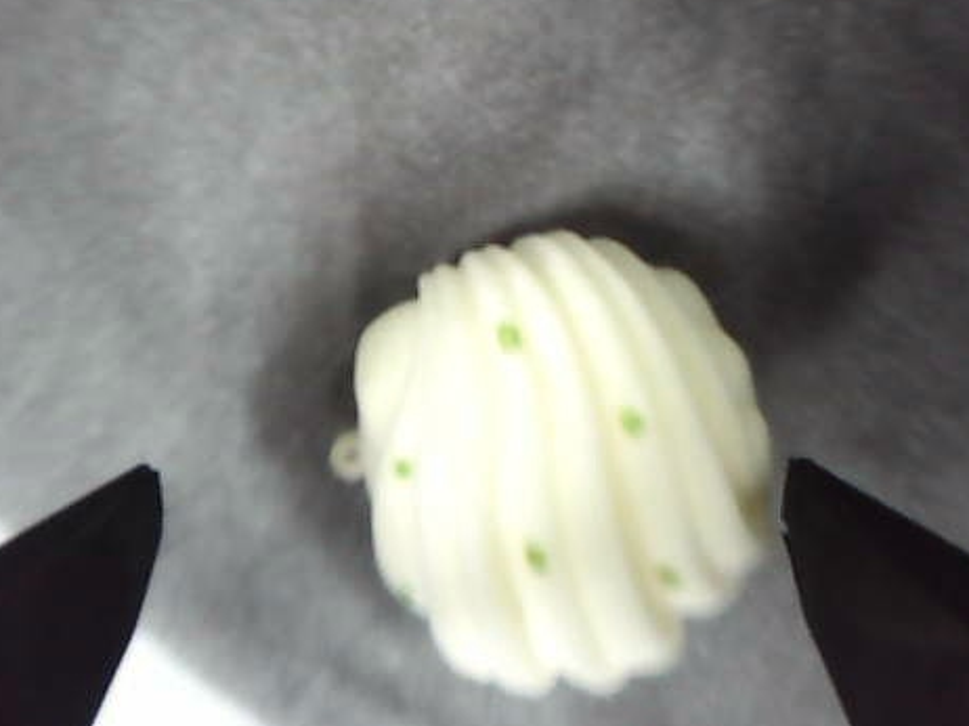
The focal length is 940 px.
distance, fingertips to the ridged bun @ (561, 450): 1in
